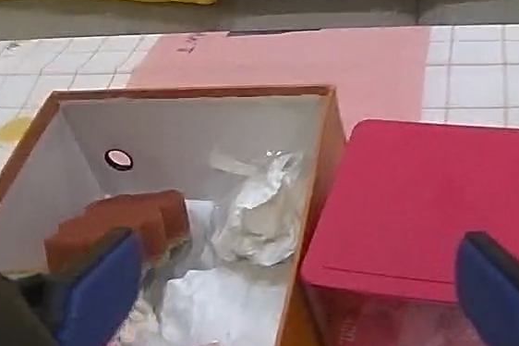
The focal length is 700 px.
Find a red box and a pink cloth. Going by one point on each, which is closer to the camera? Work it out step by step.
Red box: at (411, 187), depth ≈ 36.2 cm
Pink cloth: at (375, 66), depth ≈ 64.0 cm
Depths: 36.2 < 64.0
Closer to the camera: red box
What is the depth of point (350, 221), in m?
0.35
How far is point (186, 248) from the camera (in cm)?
48.3
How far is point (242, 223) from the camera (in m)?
0.40
